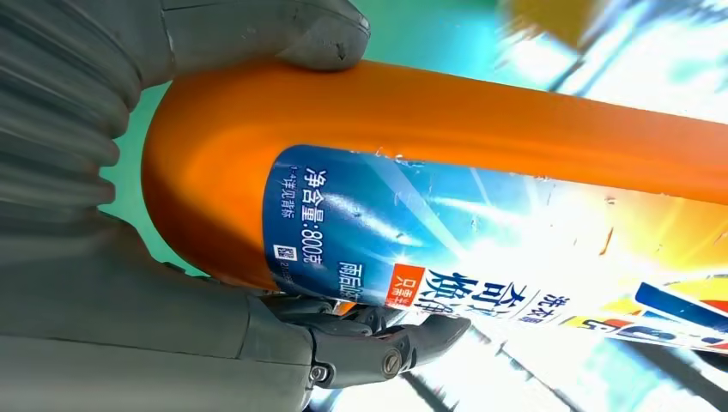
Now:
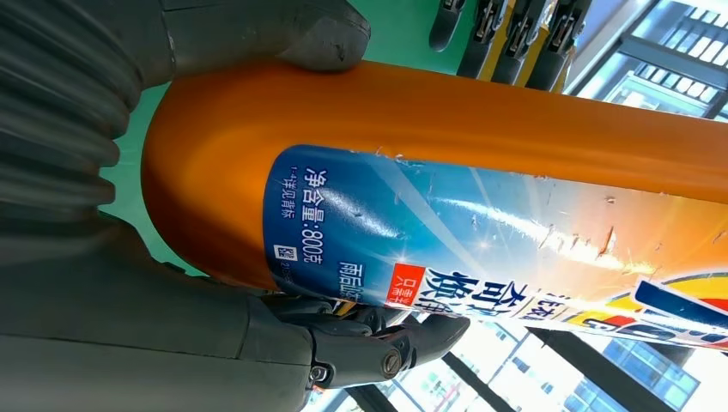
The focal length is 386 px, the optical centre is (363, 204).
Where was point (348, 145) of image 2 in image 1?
moved
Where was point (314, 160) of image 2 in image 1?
moved
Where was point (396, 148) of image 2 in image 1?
moved
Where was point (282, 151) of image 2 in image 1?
moved
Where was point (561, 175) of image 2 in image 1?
moved
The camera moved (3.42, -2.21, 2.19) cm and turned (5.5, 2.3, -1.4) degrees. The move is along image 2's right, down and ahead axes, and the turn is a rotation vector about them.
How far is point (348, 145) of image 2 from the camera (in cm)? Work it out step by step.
Same point in image 1: it moved, so can't triangulate
Depth by eye ~ 9.3 cm
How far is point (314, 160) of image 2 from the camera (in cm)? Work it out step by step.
Same point in image 1: it moved, so can't triangulate
Depth by eye ~ 9.3 cm
